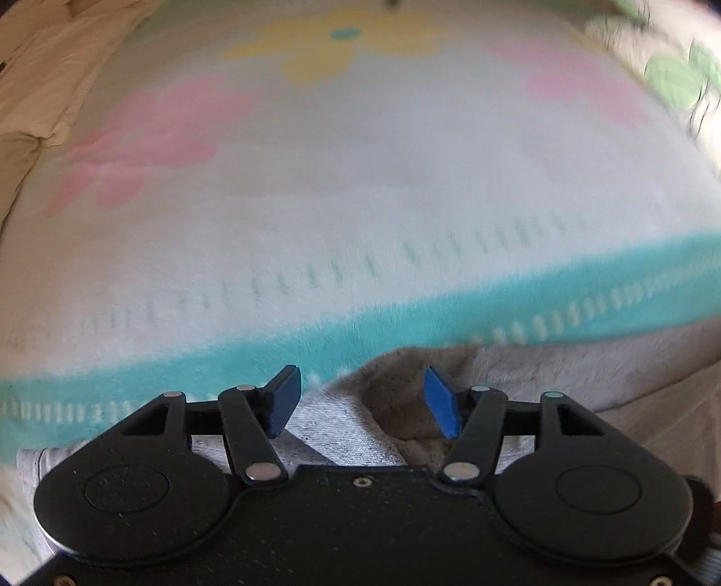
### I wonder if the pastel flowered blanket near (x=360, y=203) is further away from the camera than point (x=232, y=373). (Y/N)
Y.

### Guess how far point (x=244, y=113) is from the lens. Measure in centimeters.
Roughly 30.1 cm.

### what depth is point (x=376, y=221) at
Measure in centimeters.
24.7 cm.

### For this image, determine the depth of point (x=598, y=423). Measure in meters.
0.075 m from the camera.

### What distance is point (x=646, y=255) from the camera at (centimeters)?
Estimated at 23.1 cm.

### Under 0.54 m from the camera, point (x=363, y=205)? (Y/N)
Y.

